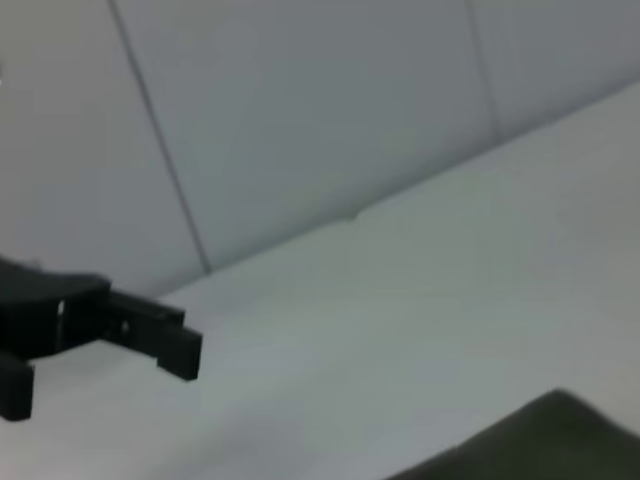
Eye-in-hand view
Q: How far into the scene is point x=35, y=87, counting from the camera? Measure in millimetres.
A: Depth: 805 millimetres.
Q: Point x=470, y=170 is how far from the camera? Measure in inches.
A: Around 38.6 inches.
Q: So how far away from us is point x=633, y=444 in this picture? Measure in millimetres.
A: Around 457 millimetres.
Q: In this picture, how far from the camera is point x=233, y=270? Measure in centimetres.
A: 90.1 centimetres, roughly.
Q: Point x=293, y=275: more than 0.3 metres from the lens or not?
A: yes
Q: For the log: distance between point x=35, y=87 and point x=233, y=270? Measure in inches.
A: It comes to 10.2 inches.
